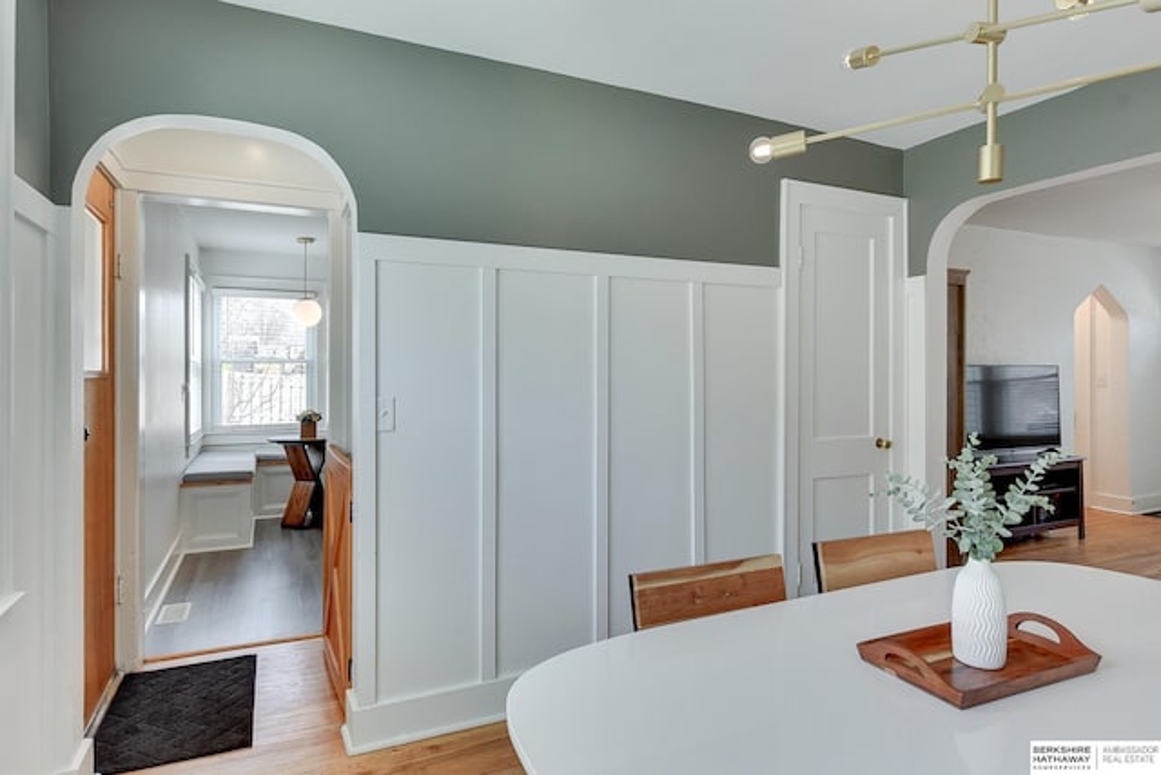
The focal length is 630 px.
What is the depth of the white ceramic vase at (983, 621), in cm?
120.1
